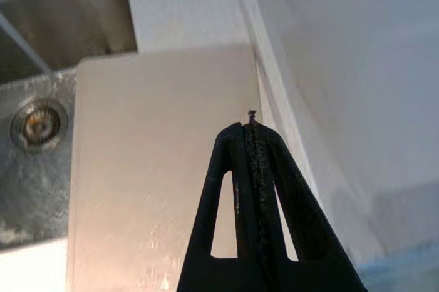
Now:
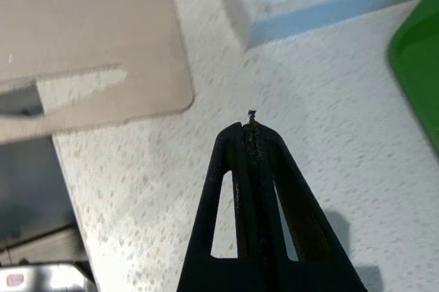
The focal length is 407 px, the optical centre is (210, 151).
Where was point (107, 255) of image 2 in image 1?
out of view
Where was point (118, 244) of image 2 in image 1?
out of view
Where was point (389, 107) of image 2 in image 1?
out of view
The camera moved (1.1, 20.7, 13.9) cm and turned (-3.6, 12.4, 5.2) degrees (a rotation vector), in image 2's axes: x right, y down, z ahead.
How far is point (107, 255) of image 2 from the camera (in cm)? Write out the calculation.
Same point in image 1: out of view, so can't triangulate
Depth: about 29.5 cm
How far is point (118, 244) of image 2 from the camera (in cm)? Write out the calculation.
Same point in image 1: out of view, so can't triangulate
Depth: about 29.7 cm
